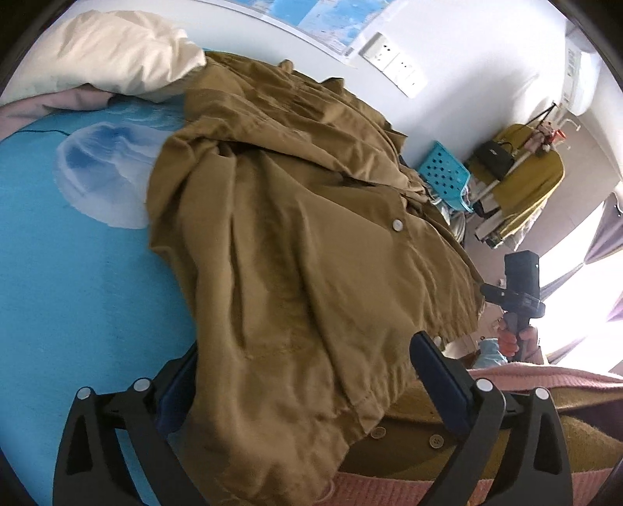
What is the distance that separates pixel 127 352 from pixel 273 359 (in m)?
0.074

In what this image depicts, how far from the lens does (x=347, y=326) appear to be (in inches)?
5.32

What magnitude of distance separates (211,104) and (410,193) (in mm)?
309

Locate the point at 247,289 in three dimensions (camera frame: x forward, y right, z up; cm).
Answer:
(11.3, -3.1, -1.1)

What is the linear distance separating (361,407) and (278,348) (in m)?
0.058

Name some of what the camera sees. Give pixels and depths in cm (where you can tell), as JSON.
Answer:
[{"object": "brown jacket", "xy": [296, 241], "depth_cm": 14.2}, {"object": "wall sockets", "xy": [393, 64]}, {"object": "blue printed bedsheet", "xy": [58, 273]}, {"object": "cream pillow", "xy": [101, 51]}, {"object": "white snap button", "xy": [397, 225], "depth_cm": 24.2}]

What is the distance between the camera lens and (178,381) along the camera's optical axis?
70 mm

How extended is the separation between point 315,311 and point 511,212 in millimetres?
1249

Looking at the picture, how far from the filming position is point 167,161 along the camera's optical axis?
12.9cm

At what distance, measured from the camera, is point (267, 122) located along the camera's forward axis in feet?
0.594

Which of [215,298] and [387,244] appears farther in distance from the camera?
[387,244]

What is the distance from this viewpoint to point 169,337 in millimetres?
104

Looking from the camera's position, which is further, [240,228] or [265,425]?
[240,228]

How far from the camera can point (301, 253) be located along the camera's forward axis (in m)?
0.140

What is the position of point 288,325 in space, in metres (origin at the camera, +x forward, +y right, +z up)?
(0.120, -0.011, -0.031)

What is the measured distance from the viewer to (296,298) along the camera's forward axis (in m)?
0.131

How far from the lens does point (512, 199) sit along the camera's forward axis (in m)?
0.839

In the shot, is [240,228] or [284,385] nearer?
[284,385]
